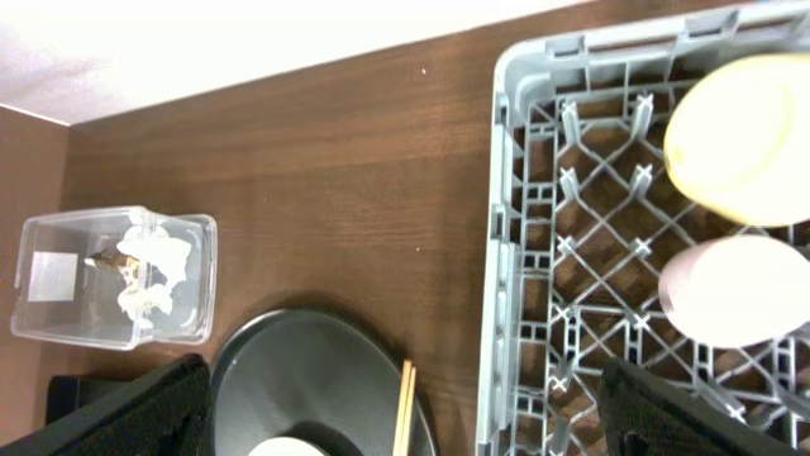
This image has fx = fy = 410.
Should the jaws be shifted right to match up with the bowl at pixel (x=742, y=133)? yes
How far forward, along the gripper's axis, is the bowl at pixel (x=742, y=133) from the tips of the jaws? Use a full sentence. Looking down the gripper's axis, the fingertips are behind the bowl at pixel (x=742, y=133) by 20 centimeters.
